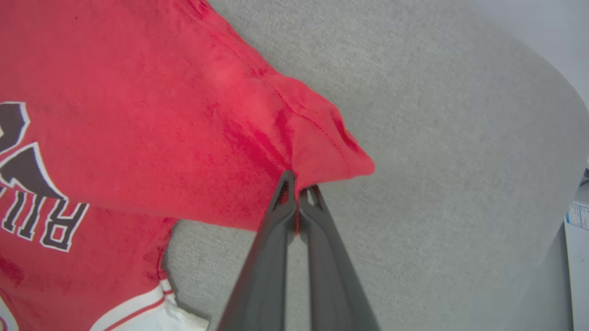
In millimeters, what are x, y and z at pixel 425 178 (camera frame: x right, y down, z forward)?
(120, 14, 204)

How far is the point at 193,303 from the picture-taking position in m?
0.20

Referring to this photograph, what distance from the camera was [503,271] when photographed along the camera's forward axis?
0.23 metres

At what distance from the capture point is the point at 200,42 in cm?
16.5

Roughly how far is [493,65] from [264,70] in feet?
0.71

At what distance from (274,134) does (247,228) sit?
3.04 inches

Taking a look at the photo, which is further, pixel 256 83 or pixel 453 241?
pixel 453 241

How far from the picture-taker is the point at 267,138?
0.17 m

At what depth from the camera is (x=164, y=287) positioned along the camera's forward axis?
0.613 feet

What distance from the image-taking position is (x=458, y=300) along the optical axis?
0.23 meters

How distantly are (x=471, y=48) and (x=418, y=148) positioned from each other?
4.24 inches

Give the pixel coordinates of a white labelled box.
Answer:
[579,220]

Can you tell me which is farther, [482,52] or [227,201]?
[482,52]

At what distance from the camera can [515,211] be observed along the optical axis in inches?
8.75

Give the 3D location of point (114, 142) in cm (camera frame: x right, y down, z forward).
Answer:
(-13.2, -1.5, 16.5)

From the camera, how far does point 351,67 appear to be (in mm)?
188

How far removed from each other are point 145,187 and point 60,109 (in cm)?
8.5
